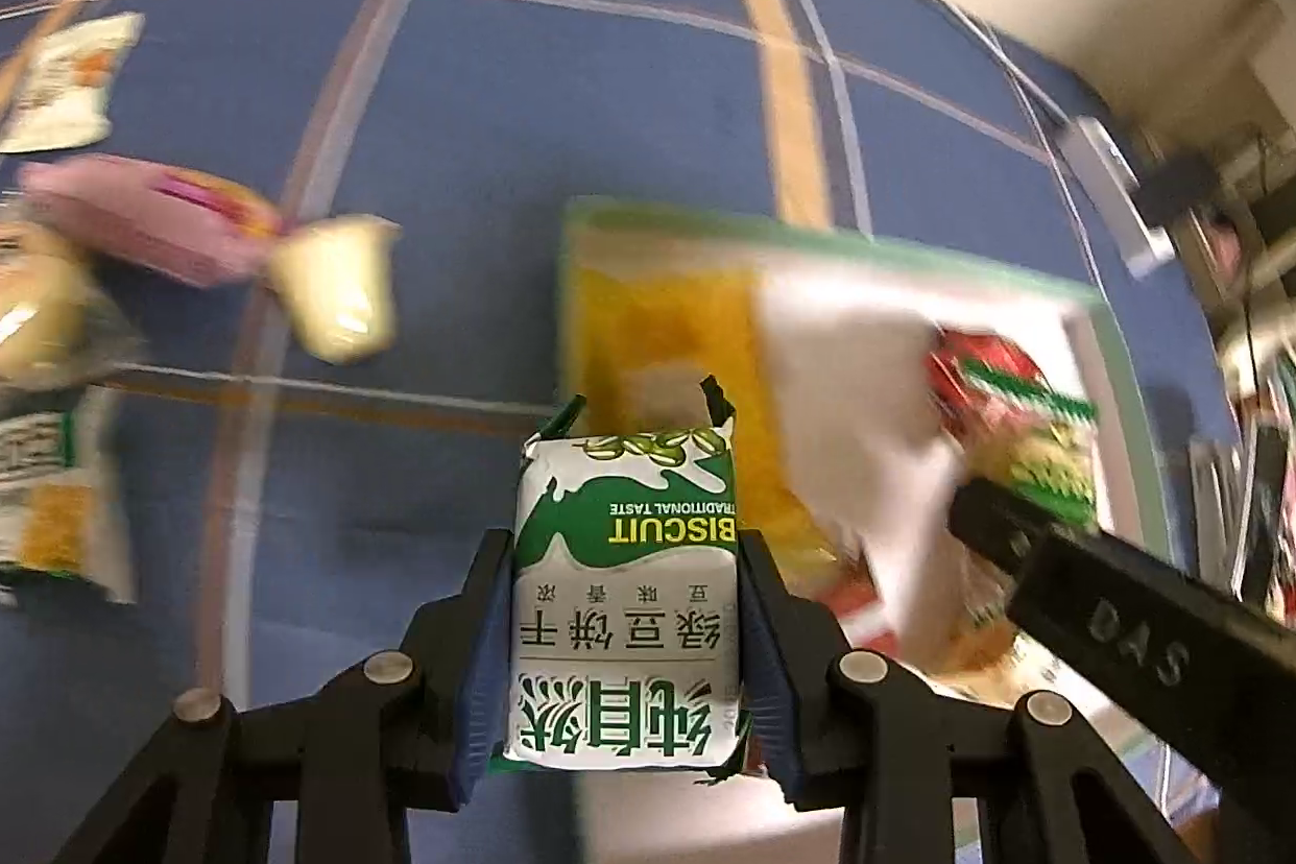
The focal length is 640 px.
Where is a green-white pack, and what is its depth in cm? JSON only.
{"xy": [628, 644], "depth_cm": 9.9}
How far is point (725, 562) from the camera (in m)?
0.104
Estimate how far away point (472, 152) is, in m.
0.240
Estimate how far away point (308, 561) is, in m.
0.173
